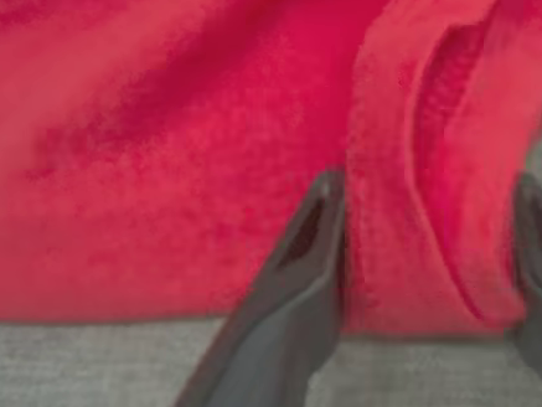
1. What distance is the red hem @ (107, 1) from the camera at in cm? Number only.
15.7
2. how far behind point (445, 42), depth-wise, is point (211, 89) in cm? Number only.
2.5
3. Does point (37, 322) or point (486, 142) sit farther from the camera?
point (37, 322)
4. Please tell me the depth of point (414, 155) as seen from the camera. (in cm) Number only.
10.0
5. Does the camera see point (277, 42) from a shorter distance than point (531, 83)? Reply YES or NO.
NO.
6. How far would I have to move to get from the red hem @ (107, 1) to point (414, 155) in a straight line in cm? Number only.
9.5
